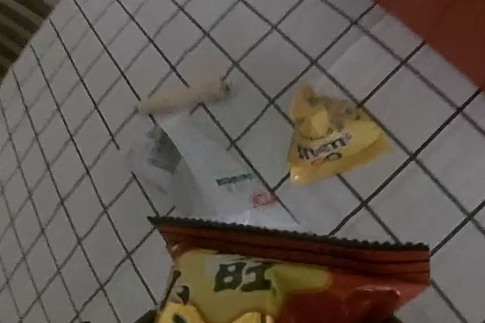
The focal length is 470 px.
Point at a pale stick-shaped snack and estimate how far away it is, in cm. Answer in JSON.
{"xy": [188, 95], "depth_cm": 33.2}
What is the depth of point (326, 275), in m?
0.119
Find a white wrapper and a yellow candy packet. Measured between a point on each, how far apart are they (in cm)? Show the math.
White wrapper: pixel (206, 173), depth ≈ 27.0 cm
Yellow candy packet: pixel (331, 148), depth ≈ 25.3 cm
Difference across the image ≈ 7.2 cm
Depth difference = 27.0 − 25.3 = 1.7 cm
Distance = √(difference across the image² + depth difference²) = √(7.2² + 1.7²) = 7.4 cm
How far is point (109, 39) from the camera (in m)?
0.399
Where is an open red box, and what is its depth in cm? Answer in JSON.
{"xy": [457, 4], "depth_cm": 17.5}
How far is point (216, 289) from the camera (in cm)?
12.3
